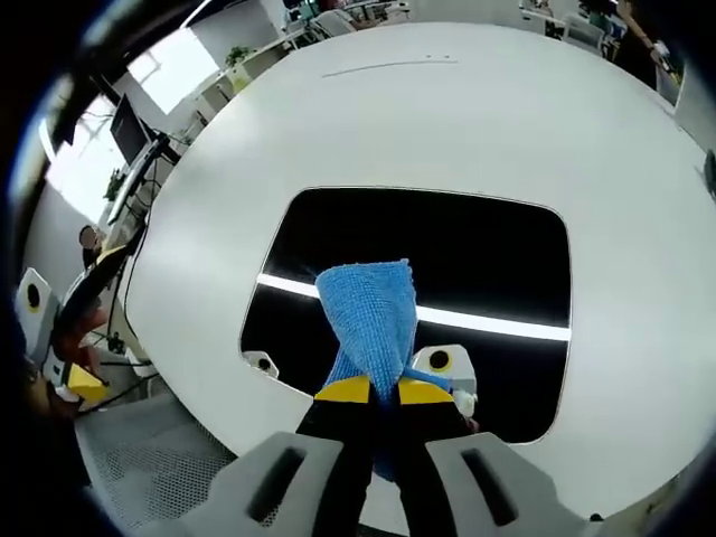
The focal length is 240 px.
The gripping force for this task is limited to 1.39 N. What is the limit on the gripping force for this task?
1.39 N
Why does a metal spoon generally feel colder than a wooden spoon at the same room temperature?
Metal conducts heat away from the skin more quickly than wood does.
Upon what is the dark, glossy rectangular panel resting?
The dark, glossy panel is resting on the white table.
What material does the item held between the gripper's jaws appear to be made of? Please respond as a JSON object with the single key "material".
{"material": "fabric"}
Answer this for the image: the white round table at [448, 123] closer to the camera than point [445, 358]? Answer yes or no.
no
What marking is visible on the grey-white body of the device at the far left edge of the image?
A black circle
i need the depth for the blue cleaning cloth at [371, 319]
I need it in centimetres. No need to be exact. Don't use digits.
eleven centimetres
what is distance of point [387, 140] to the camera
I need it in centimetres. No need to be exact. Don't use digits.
twenty centimetres
